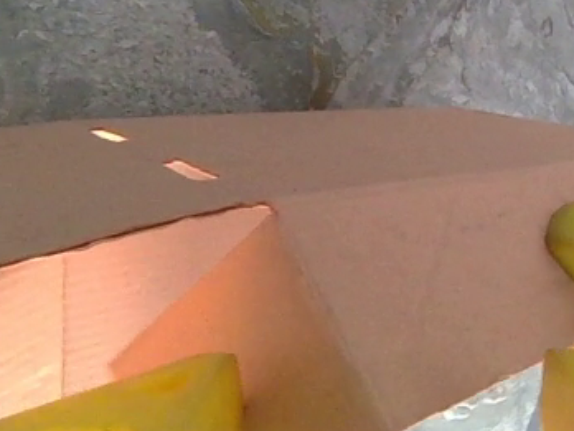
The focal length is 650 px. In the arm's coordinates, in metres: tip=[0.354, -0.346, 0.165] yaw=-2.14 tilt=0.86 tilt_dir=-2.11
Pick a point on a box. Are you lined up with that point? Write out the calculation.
Box: pixel (388, 258)
Spot straight below the gripper: (388, 386)
Gap right in the image ≈ 0.011 m
Gap up in the image ≈ 0.012 m
Image right, in the arm's axes = (cos(yaw), sin(yaw)) = (cos(-2.14), sin(-2.14)) = (-0.539, -0.842)
Image up, in the arm's axes = (-sin(yaw), cos(yaw)) = (0.842, -0.539)
Move = gap right * image right + gap up * image up = 0.011 * (-0.539, -0.842) + 0.012 * (0.842, -0.539) = (0.004, -0.016) m
Goal = tip + move = (0.354, -0.346) + (0.004, -0.016) = (0.358, -0.362) m
Distance to move = sqrt(0.004^2 + (-0.016)^2) = 0.016 m
Lined up (within 0.02 m)? 0.016 < 0.02, so yes
